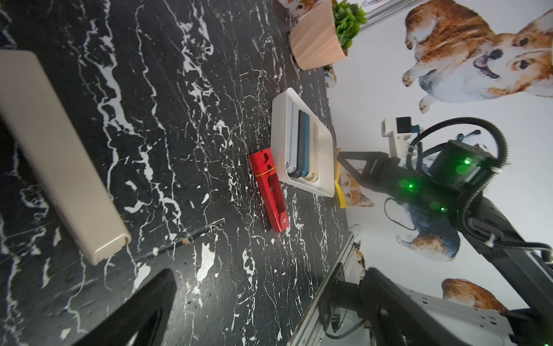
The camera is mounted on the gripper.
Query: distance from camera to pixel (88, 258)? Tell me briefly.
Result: About 13.9 cm from the camera.
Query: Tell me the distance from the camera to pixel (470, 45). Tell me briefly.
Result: About 56.2 cm.
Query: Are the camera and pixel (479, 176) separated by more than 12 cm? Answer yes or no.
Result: yes
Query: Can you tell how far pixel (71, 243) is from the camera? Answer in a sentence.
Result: Its depth is about 14.8 cm.
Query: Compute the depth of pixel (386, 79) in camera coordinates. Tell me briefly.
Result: Somewhere near 68.2 cm.
